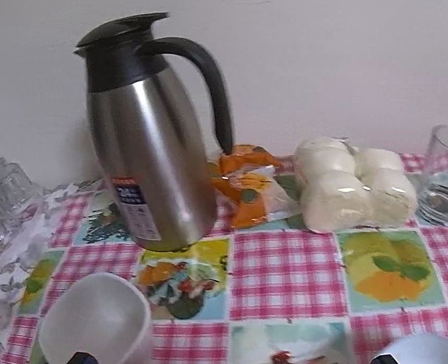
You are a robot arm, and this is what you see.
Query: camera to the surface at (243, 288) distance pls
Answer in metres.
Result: About 0.332 m.
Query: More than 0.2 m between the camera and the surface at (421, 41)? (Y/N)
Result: Y.
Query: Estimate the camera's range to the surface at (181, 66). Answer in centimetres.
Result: About 46.7 cm.
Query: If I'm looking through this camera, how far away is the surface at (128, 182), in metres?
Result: About 0.337 m.
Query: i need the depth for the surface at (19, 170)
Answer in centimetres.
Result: About 50.4 cm.
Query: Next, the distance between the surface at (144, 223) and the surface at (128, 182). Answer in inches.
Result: About 2.4 in.
